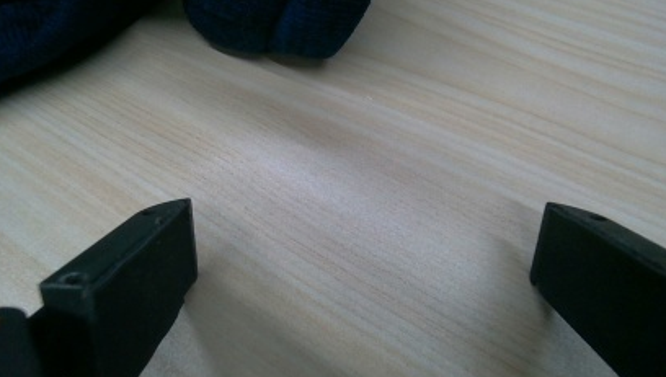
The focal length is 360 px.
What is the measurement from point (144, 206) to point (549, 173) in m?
0.128

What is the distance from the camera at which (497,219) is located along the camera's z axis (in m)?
0.108

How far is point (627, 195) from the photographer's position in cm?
11.1

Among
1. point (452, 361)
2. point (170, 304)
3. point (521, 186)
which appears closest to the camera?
point (170, 304)

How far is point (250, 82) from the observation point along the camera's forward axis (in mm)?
131

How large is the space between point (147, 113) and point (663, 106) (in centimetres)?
18.2

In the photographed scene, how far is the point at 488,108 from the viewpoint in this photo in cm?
12.6

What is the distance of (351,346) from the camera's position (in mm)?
92

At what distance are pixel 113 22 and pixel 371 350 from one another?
0.506 ft

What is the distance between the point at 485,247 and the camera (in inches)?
4.09

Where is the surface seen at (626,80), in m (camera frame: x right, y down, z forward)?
(0.108, -0.040, 0.132)

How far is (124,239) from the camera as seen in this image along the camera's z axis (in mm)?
60

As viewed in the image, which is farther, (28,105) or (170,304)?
(28,105)

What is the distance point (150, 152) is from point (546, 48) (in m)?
0.152

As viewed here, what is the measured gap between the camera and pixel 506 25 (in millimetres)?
145

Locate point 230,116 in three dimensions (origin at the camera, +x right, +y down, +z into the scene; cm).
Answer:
(-3.6, -2.5, 12.4)

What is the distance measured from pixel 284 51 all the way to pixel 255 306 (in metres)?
0.089

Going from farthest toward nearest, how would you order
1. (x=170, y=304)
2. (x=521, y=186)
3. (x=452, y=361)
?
(x=521, y=186)
(x=452, y=361)
(x=170, y=304)

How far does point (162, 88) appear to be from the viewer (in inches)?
5.09

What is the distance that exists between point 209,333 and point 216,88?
0.084 meters

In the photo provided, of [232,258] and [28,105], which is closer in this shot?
[232,258]

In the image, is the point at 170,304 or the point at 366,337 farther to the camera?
the point at 366,337

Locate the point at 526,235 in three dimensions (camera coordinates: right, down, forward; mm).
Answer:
(57, 14, 105)
